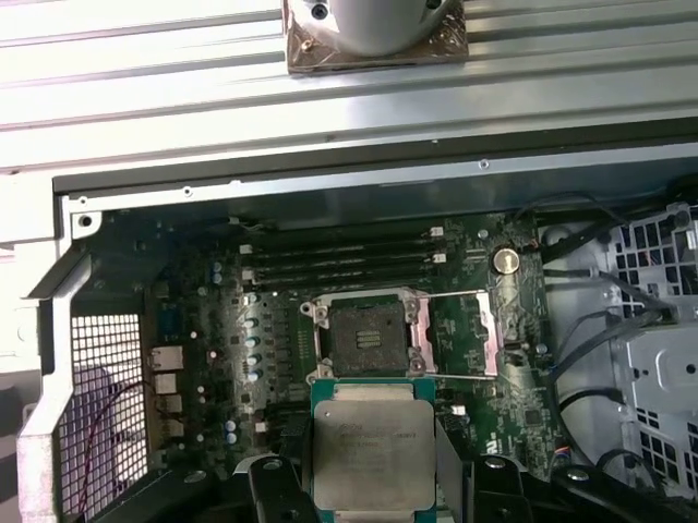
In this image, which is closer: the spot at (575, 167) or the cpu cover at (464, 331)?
spot at (575, 167)
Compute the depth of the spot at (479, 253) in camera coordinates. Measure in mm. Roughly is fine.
344
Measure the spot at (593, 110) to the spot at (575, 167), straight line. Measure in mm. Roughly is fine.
218
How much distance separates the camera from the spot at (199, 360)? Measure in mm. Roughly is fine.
341
